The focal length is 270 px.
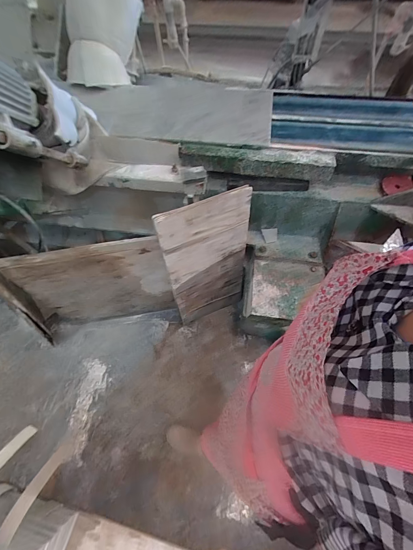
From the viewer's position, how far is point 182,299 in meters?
1.122

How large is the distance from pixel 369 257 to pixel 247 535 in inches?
44.05

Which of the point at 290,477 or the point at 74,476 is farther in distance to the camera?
the point at 74,476

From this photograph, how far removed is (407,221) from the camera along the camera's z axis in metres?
0.866

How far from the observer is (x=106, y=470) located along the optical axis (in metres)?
1.036

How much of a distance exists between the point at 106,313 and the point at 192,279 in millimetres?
499

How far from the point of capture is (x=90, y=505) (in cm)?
97.5

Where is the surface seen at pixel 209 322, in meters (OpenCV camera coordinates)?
(0.013, 0.233, 1.316)

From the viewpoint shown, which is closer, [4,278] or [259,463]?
[259,463]

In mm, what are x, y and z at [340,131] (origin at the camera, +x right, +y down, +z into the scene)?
(424, -452, 840)

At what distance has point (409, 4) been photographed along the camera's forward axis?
65.43 inches

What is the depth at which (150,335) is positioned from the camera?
4.236 ft

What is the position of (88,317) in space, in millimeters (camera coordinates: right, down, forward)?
(-561, 201, 1264)

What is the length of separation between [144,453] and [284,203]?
43.42 inches

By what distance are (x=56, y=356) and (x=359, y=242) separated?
1392 mm

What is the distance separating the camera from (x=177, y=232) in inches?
31.69

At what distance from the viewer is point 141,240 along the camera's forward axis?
830mm

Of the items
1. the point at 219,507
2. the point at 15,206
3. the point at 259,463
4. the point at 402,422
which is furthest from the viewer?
the point at 219,507

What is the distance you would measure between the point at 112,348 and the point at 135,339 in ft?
0.375

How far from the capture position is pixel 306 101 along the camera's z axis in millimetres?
956

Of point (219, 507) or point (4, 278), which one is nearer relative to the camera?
point (4, 278)

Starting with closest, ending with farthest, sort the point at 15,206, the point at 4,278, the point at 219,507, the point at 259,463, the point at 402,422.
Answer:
the point at 402,422 → the point at 259,463 → the point at 15,206 → the point at 4,278 → the point at 219,507

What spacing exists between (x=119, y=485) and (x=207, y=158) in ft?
3.975
